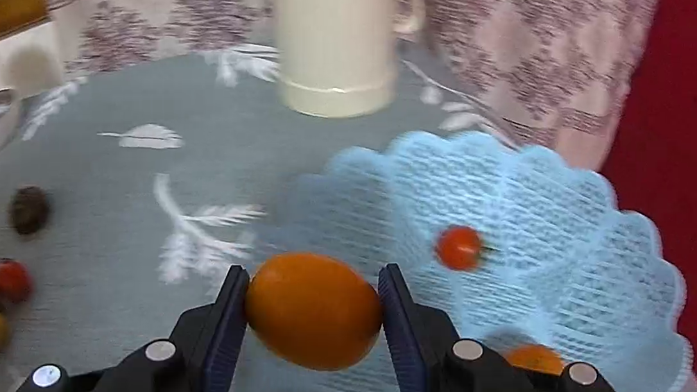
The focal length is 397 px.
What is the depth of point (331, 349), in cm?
10.1
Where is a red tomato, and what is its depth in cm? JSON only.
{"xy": [456, 246], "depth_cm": 20.9}
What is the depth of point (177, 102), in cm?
41.3
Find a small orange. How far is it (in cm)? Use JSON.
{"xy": [533, 357], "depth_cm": 13.9}
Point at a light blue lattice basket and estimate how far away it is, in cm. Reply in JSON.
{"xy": [594, 201], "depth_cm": 19.0}
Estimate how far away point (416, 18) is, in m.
0.39
